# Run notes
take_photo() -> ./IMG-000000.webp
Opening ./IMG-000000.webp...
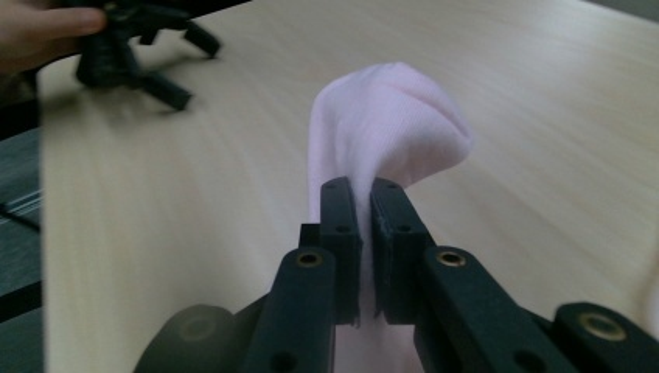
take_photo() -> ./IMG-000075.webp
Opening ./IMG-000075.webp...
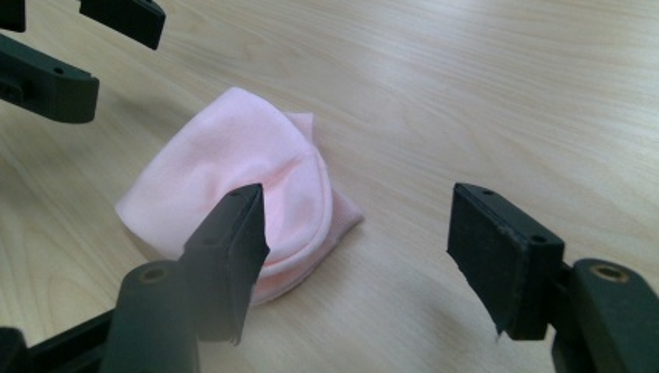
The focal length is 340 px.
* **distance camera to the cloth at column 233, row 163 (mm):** 154
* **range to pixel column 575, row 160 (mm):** 155
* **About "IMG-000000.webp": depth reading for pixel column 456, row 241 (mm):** 210
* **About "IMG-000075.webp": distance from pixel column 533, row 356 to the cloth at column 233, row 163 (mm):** 137
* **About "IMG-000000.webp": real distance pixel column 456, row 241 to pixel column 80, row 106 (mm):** 379
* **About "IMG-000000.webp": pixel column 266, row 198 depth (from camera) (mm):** 245
